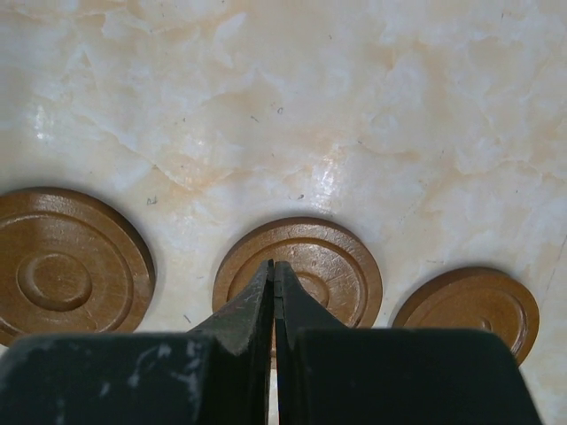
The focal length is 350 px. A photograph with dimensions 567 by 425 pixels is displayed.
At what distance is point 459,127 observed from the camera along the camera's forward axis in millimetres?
204

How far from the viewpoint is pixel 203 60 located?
177mm

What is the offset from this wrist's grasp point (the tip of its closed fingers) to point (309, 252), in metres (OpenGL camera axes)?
(0.020, -0.003, -0.063)

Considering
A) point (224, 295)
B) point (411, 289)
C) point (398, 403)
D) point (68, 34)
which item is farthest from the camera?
point (411, 289)

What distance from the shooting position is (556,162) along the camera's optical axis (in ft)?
0.720

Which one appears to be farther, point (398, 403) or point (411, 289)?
point (411, 289)

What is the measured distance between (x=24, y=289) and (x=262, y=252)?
0.141 meters

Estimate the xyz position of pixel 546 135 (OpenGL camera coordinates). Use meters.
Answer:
(0.163, 0.049, -0.212)

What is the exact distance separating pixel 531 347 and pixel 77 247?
318mm

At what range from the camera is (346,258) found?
0.706ft

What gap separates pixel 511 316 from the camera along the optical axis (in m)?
0.245

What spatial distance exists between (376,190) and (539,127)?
0.107m

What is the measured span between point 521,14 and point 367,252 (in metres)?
0.156

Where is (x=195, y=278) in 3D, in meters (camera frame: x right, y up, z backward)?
(-0.056, -0.040, -0.219)

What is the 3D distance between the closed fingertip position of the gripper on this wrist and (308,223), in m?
0.063

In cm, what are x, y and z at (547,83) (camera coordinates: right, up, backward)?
(15.5, 7.7, -20.1)

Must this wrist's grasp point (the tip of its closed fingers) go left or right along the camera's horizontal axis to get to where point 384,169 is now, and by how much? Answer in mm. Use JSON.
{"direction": "right", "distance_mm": 64}

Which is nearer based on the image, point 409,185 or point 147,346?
point 147,346

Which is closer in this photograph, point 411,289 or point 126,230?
point 126,230

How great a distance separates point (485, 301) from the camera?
239 mm

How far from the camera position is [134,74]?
0.176m

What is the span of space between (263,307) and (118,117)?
0.472 feet

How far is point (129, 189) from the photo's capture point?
0.641ft

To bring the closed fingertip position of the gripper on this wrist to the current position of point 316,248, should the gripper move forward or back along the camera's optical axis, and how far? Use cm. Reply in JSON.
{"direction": "forward", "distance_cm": 6.2}

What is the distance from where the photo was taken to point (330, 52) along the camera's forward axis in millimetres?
182

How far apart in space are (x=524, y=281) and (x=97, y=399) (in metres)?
0.293

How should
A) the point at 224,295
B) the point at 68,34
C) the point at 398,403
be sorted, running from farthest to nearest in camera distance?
the point at 224,295 → the point at 68,34 → the point at 398,403
